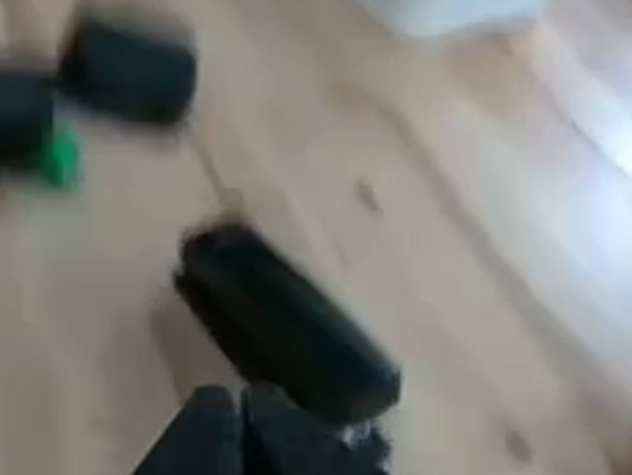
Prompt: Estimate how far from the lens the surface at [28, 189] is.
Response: 42.2 cm.

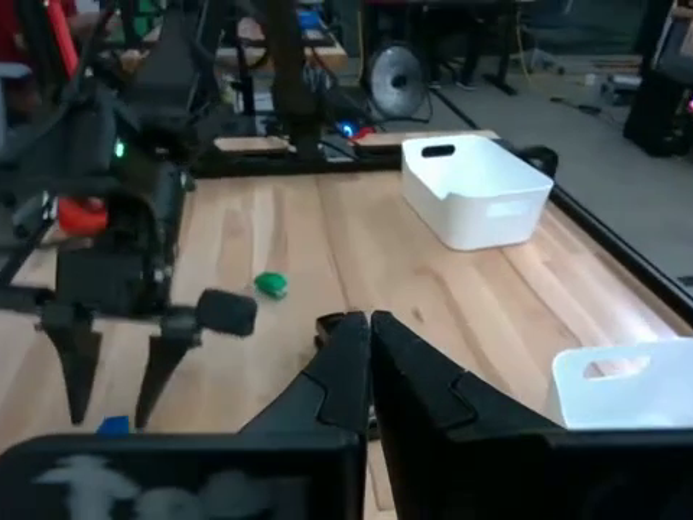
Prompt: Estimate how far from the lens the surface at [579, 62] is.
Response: 451.6 cm.

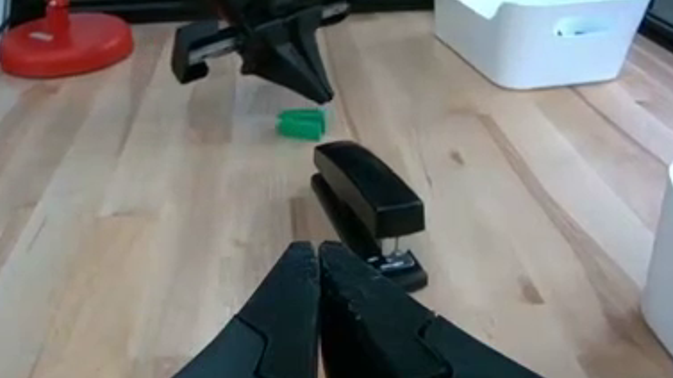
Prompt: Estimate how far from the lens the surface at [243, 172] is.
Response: 42.3 cm.

